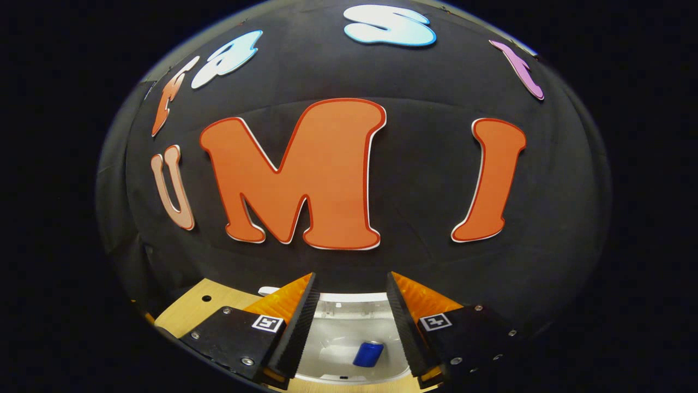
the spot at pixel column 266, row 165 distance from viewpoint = 25.9 cm
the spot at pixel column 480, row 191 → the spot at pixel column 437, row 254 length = 17.6 cm
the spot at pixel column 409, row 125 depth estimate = 23.1 cm
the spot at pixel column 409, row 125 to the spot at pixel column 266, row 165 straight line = 23.8 cm
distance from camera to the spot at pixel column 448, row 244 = 31.6 cm
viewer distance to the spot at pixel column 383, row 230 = 30.6 cm
